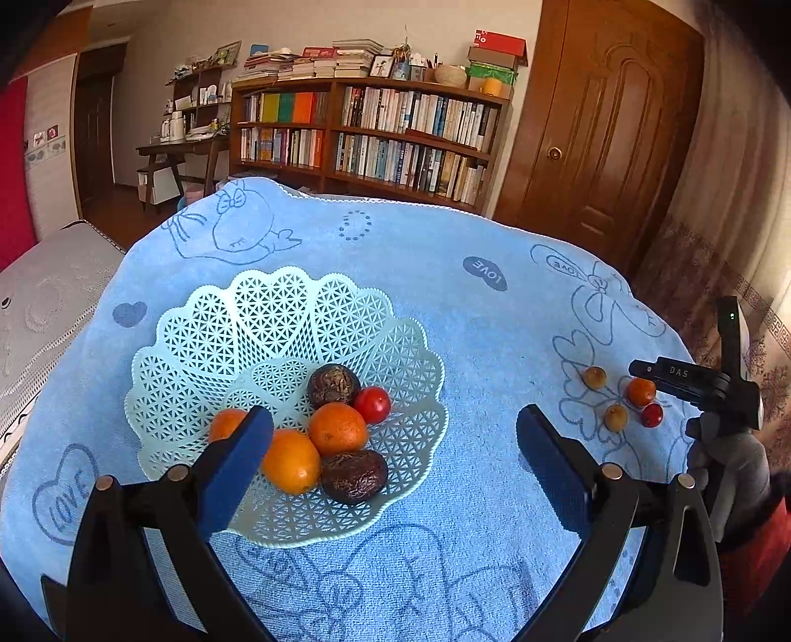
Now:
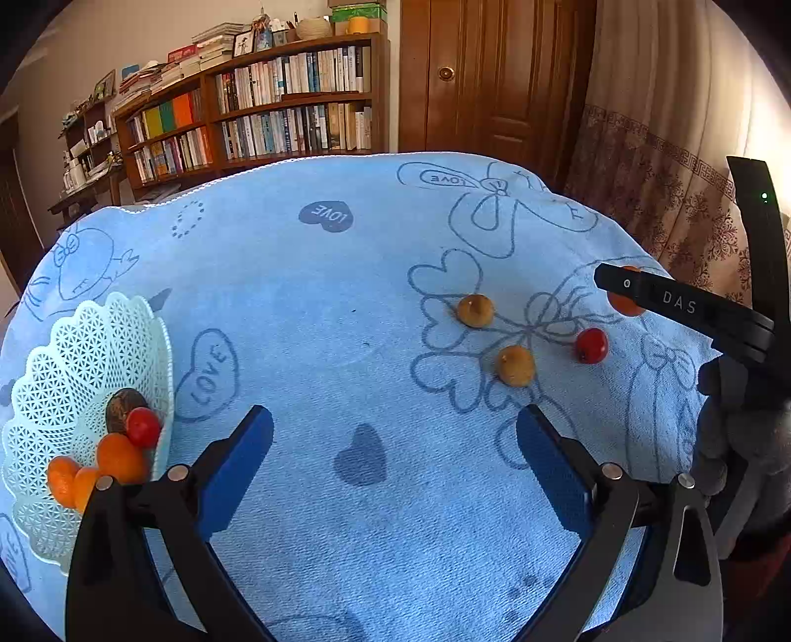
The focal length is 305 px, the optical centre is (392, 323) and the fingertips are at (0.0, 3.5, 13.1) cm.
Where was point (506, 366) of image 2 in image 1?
[613, 416]
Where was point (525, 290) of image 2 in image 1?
[619, 371]
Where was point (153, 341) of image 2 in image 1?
[381, 333]
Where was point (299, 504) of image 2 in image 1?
[497, 482]
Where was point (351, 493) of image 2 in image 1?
[529, 478]
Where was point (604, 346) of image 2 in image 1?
[659, 418]
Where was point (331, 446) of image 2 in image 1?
[516, 445]
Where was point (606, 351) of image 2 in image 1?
[660, 422]
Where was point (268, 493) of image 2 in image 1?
[475, 472]
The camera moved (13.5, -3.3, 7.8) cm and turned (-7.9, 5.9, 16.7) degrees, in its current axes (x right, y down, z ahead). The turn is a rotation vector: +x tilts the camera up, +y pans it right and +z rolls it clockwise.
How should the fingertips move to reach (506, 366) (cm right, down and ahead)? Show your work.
In image 1: (613, 416)
Lens distortion: too large to triangulate
Depth by eye ≈ 18.7 cm
Right of the camera ≈ 7.4 cm
Down from the camera ≈ 2.8 cm
From the fingertips = (right, down, depth) - fingertips = (7.4, 2.8, 18.7) - (0.0, 3.5, 13.1) = (7.4, -0.7, 5.6) cm
Is that point where the fingertips would close? no
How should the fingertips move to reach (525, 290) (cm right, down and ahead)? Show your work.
In image 1: (619, 371)
Lens distortion: too large to triangulate
Depth by eye ≈ 26.2 cm
Right of the camera ≈ 12.3 cm
Down from the camera ≈ -3.1 cm
From the fingertips = (right, down, depth) - fingertips = (12.3, -3.1, 26.2) - (0.0, 3.5, 13.1) = (12.3, -6.6, 13.1) cm
Is that point where the fingertips would close? no
